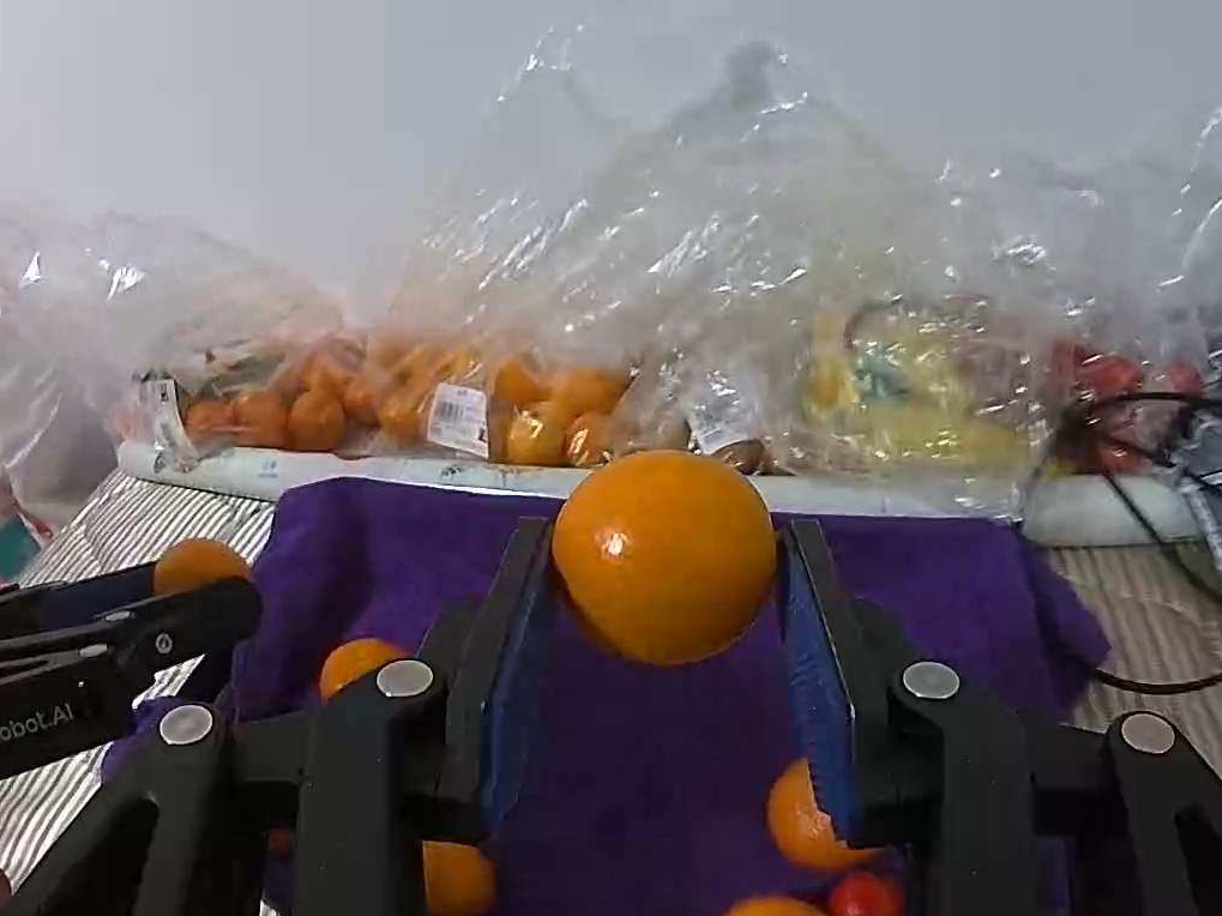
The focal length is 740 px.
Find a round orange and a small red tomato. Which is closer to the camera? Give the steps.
Round orange: at (663, 544), depth ≈ 10.3 cm
Small red tomato: at (864, 902), depth ≈ 16.5 cm
Comparison: 10.3 < 16.5
Answer: round orange
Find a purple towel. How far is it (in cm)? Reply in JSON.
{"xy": [630, 837], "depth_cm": 21.5}
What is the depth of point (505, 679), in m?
0.077
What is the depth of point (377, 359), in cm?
48.1
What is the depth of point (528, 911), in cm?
19.1
